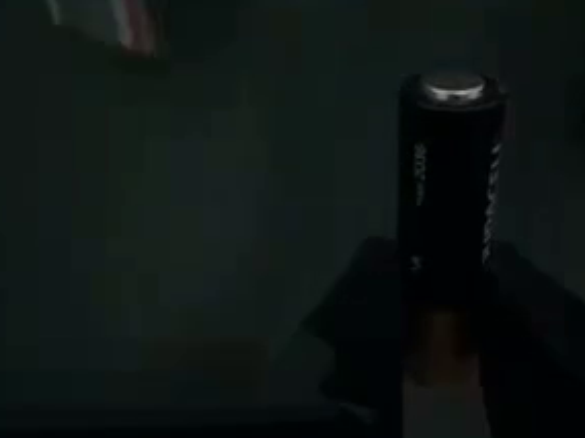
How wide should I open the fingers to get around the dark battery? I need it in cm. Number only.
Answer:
1.3
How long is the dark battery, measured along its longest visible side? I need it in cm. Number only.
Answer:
3.2
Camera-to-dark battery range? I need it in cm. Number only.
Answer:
8.2
